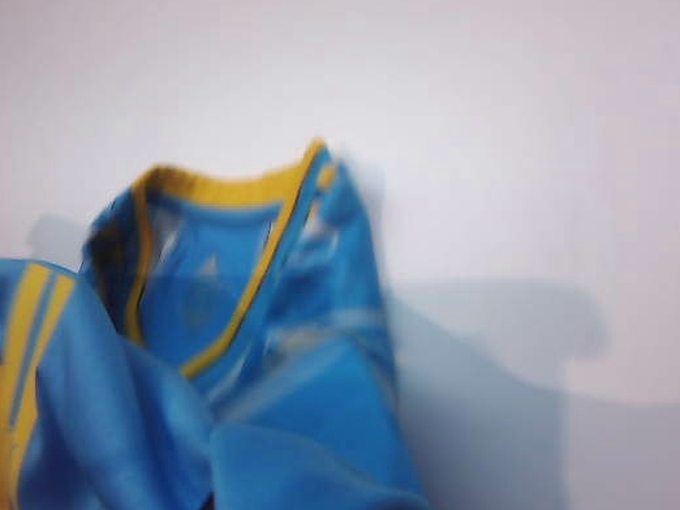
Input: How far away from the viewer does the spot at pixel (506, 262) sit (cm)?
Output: approx. 23.9 centimetres
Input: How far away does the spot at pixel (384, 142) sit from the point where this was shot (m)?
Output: approx. 0.290 metres
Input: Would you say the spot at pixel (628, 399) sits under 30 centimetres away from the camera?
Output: yes
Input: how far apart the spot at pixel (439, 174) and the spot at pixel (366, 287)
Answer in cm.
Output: approx. 6.1 centimetres
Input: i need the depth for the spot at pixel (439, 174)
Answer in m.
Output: approx. 0.268 metres
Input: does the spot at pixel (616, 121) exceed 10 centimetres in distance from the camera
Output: yes
